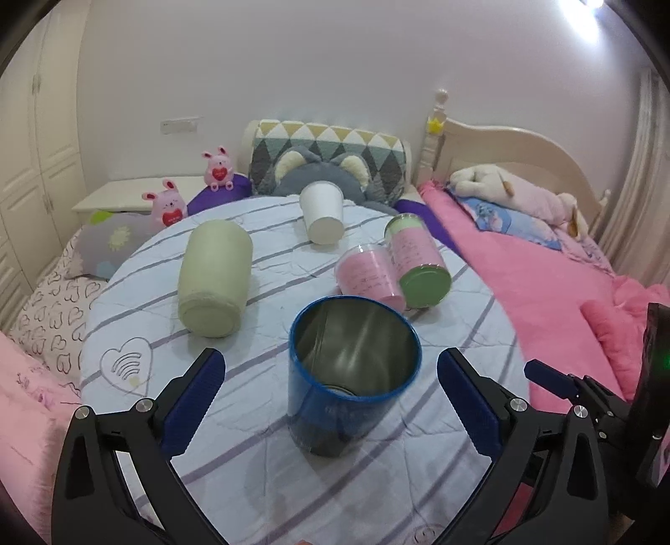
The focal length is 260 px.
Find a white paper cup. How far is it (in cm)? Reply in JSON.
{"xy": [321, 211], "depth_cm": 35.1}
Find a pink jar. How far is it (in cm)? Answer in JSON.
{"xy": [372, 278], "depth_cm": 24.5}
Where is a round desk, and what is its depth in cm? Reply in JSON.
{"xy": [272, 473], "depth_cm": 13.9}
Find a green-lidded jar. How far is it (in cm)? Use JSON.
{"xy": [416, 264], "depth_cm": 26.5}
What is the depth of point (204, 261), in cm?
21.2
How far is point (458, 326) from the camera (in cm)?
27.7
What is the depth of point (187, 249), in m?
0.231
